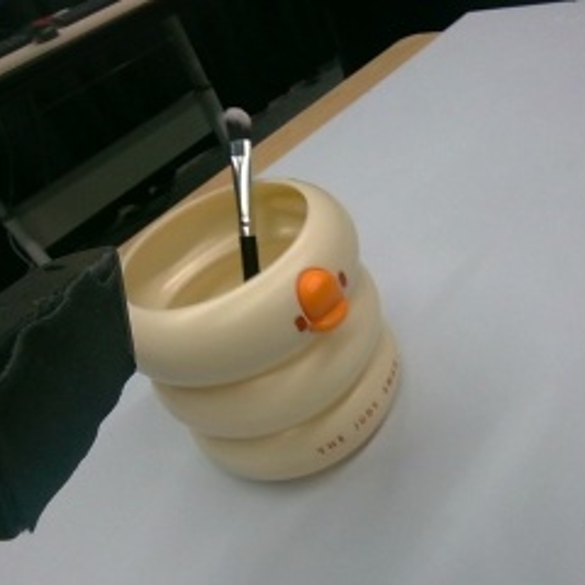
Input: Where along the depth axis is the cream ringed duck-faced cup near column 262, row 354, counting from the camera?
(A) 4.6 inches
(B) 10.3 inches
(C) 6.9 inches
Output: C
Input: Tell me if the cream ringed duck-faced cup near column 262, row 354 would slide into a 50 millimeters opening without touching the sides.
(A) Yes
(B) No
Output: B
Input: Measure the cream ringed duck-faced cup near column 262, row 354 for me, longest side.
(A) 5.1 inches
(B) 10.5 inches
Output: A
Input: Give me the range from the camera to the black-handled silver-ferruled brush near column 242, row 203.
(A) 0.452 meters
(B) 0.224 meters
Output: B
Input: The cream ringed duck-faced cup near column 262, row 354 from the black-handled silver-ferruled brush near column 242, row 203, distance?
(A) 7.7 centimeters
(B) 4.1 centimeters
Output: A
